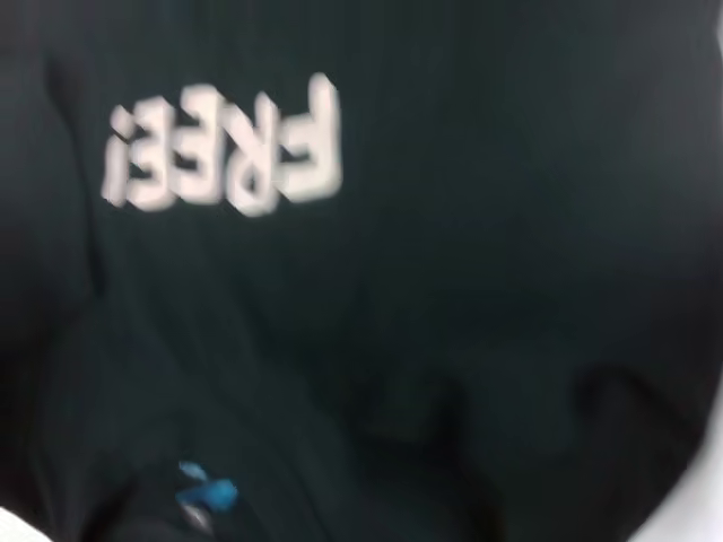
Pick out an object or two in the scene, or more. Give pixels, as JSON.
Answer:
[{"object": "small blue neck label", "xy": [209, 492]}, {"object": "lettering", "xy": [226, 154]}, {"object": "shirt", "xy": [487, 281]}]

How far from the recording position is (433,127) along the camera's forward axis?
0.262 metres
